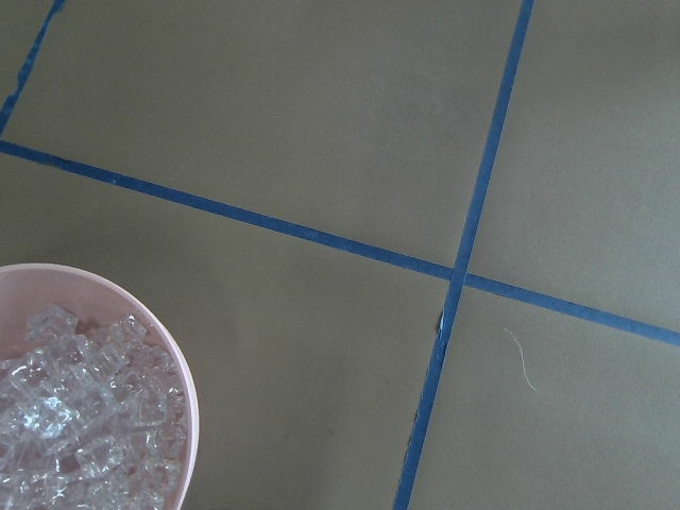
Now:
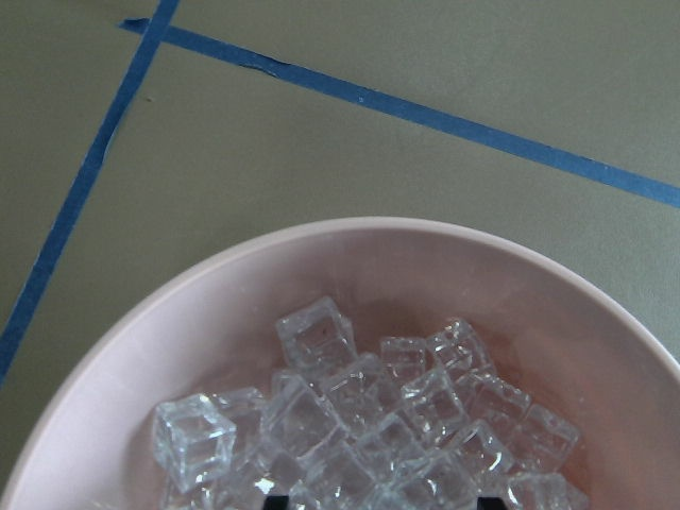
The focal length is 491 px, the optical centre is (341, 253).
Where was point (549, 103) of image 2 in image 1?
[232, 178]
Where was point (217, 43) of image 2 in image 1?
[28, 149]
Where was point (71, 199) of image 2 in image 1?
out of view
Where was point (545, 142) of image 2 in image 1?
[228, 203]
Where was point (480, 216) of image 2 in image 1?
[183, 251]
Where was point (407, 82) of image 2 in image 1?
[144, 169]
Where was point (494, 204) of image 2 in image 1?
[192, 243]
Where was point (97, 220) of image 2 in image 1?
out of view
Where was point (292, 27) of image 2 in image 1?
[75, 137]
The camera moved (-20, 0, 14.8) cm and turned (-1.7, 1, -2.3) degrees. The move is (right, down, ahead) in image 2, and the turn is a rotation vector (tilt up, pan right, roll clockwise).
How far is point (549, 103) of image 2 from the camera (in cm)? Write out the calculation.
In image 1: (232, 178)
Lens distortion: small
Without the rotation = (232, 178) rotated by (1.7, -1, 2.3) degrees = (226, 158)
Disparity in x = 226 - 549 = -323 px
Pixels from centre = 226 - 341 = -115 px
Depth = (focal length × move right - pixels from centre × move ahead) / disparity = (491 × (-20) - (-115) × 14.8) / (-323) = (-9820 - (-1702)) / (-323) = -8118 / (-323) = 25.1 cm
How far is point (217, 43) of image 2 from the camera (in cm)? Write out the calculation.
In image 1: (28, 149)
Lens distortion: small
Without the rotation = (28, 149) rotated by (1.7, -1, 2.3) degrees = (18, 119)
Disparity in x = 18 - 217 = -199 px
Pixels from centre = 18 - 341 = -323 px
Depth = (focal length × move right - pixels from centre × move ahead) / disparity = (491 × (-20) - (-323) × 14.8) / (-199) = (-9820 - (-4780.4)) / (-199) = -5039.6 / (-199) = 25.3 cm
